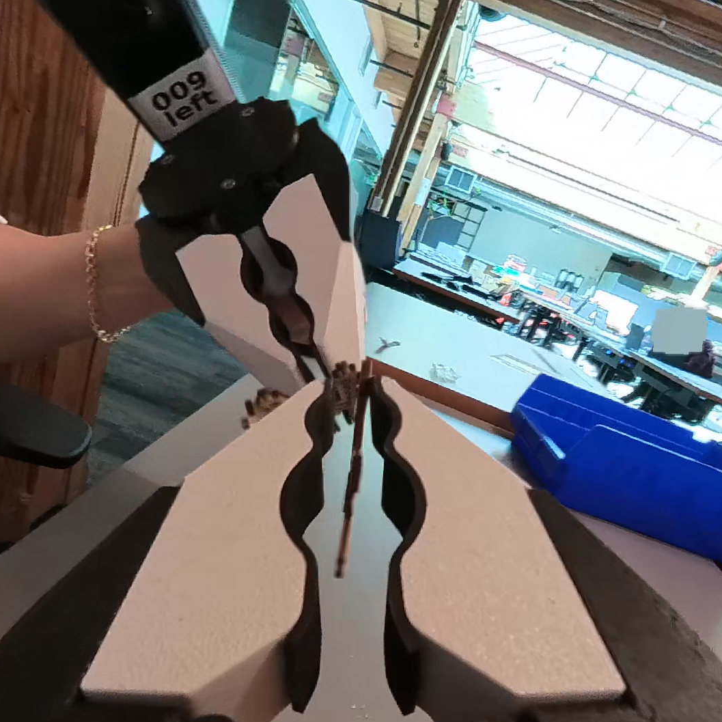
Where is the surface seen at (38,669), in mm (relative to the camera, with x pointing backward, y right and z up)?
(-61, -39, -37)

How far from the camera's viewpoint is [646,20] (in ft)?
15.06

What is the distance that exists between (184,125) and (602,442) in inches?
19.28

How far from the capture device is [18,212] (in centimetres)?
77.9

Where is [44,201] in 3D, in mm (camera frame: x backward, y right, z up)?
(-777, -434, 210)

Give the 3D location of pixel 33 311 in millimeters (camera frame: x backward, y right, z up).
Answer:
(-352, -209, 29)

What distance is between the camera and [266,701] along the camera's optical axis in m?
0.07

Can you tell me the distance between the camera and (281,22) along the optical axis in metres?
5.23

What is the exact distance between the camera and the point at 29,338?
1.188 ft

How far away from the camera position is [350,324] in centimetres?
18.7

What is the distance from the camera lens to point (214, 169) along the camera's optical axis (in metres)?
0.24

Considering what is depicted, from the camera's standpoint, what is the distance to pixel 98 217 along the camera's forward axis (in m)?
0.82

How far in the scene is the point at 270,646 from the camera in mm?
64
